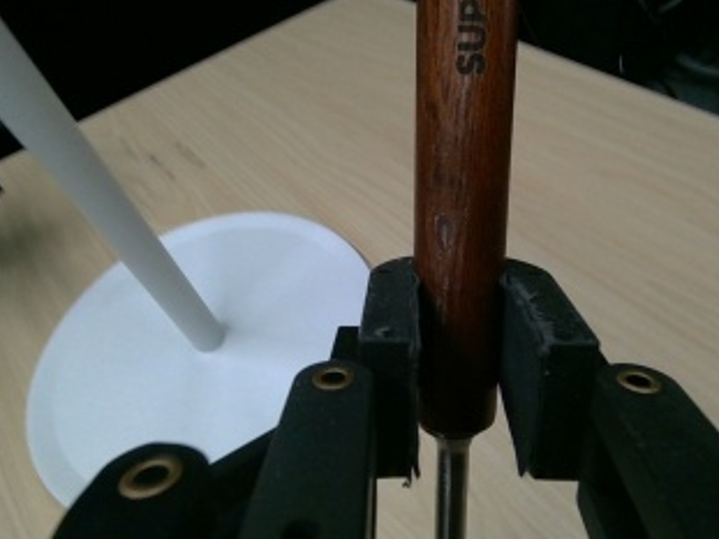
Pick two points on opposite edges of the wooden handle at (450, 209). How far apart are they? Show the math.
True span: about 1.7 cm
Endpoints: (414, 209), (507, 210)
Span in pixels = sqrt((507 - 414)^2 + (210 - 209)^2) = 93 px
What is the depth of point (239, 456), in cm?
6.8
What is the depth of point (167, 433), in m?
0.27
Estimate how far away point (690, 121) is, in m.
0.39
